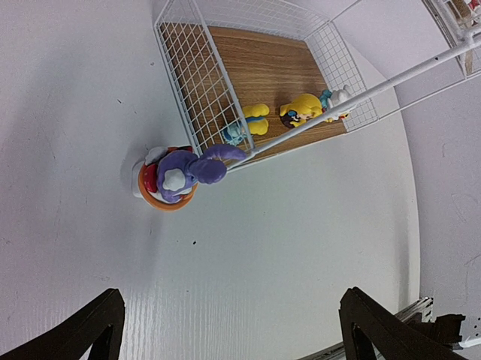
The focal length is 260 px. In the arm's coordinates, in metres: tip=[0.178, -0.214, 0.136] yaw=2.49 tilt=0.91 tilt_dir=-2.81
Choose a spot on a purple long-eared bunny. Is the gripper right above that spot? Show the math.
Purple long-eared bunny: at (181, 169)
Going straight down, the gripper lands at: (139, 271)
Offset right in the picture ≈ 0.004 m
Offset up in the picture ≈ 0.074 m
Picture right, in the arm's axes = (cos(yaw), sin(yaw)) = (cos(2.49), sin(2.49)) = (-0.795, 0.606)
Picture up, in the arm's axes = (-sin(yaw), cos(yaw)) = (-0.606, -0.795)
Move = offset right · picture right + offset up · picture up = 0.004 · (-0.795, 0.606) + 0.074 · (-0.606, -0.795) = (-0.048, -0.056) m
New position = tip + move = (0.178, -0.214) + (-0.048, -0.056) = (0.130, -0.270) m
Distance to move = √((-0.048)² + (-0.056)²) = 0.074 m
Lined up (within 0.02 m)? 0.074 ≥ 0.02, so no
